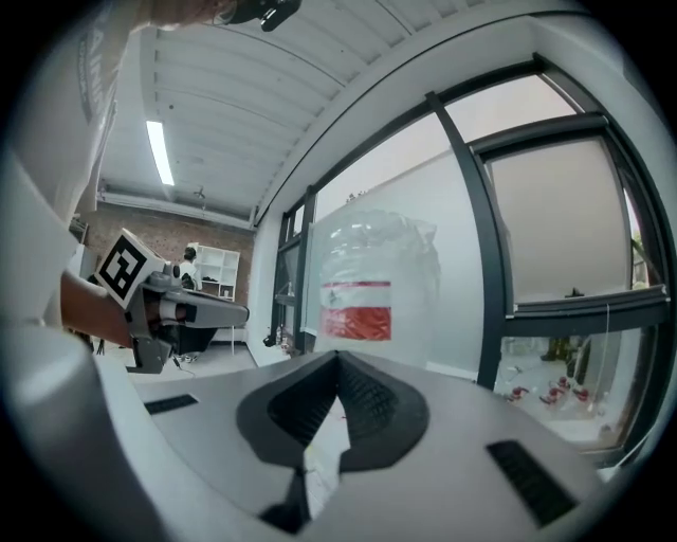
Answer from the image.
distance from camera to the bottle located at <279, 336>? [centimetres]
216.9 cm from the camera.
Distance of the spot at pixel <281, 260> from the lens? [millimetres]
Estimated at 2588 mm.
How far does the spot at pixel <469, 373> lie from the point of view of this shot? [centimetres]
The depth is 54.9 cm.
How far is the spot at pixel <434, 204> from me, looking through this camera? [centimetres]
About 79.9 cm.
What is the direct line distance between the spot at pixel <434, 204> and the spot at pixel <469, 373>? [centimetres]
Roughly 89.8 cm in a straight line.
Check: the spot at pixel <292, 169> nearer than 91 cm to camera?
No.
